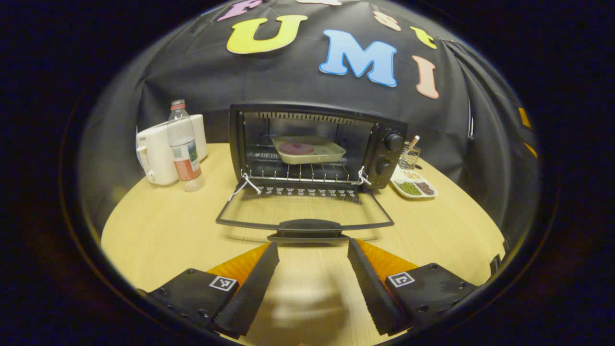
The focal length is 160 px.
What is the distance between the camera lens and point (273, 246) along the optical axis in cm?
13.1

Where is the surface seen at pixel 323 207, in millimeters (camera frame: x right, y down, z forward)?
(33, 74, 304)

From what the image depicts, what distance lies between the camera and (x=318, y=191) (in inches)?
13.40

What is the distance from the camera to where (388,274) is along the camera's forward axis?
71 mm

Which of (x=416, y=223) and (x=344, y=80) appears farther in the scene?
(x=344, y=80)

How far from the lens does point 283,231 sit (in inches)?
8.05

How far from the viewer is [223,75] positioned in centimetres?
42.2

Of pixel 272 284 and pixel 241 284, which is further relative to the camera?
pixel 272 284

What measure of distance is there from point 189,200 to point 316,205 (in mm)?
295

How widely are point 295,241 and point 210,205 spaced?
20.3cm

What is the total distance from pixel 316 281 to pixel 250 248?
115 mm

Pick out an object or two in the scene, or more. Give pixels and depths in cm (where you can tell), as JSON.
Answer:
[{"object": "oven", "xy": [384, 129], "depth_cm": 26.1}, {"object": "food tray", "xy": [307, 149]}]

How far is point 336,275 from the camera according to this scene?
0.173 metres

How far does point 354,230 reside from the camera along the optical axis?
0.833 ft

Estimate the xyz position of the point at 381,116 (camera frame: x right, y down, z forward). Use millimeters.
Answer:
(140, -128, 248)

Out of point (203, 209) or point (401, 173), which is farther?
point (401, 173)

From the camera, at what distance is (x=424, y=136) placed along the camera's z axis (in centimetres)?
61.0

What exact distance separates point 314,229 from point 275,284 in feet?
0.354
